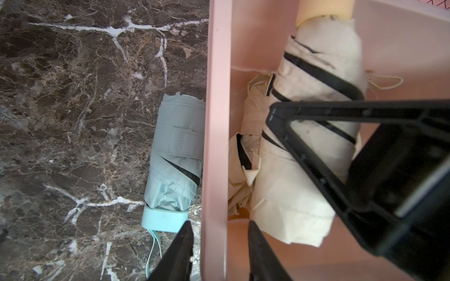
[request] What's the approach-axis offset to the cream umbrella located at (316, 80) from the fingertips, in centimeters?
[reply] 3.4 cm ahead.
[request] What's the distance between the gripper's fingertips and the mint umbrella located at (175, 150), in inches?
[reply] Something like 4.4 in.
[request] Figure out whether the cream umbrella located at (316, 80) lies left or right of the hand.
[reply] Pretty sure it's right.
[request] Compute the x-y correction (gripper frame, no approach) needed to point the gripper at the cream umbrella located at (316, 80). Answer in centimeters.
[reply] You'd move 5.6 cm right and 7.6 cm up.
